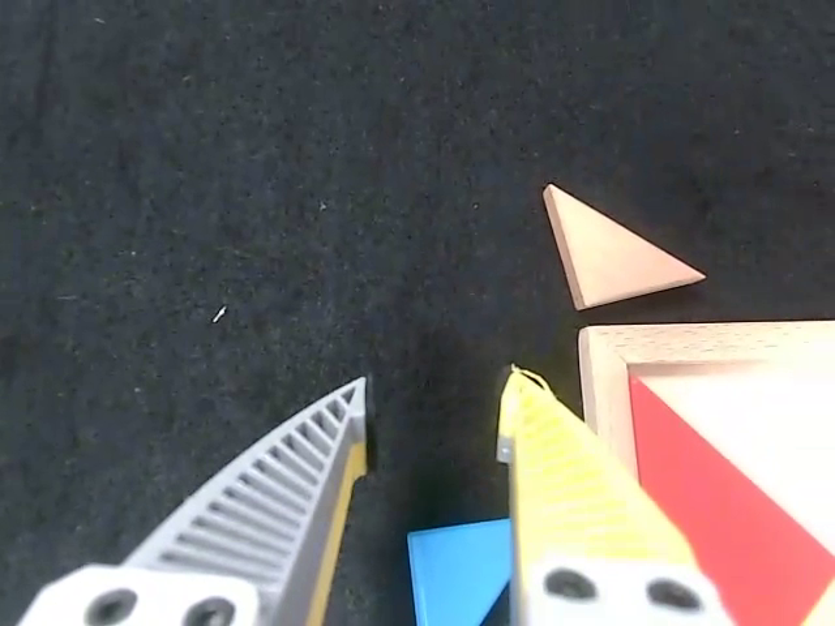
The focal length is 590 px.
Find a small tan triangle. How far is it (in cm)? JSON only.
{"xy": [613, 266], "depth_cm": 15.6}
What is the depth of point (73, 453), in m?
0.146
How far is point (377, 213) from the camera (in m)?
0.164
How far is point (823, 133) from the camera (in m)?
0.177
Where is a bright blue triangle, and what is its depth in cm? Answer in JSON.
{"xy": [459, 561], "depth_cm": 14.1}
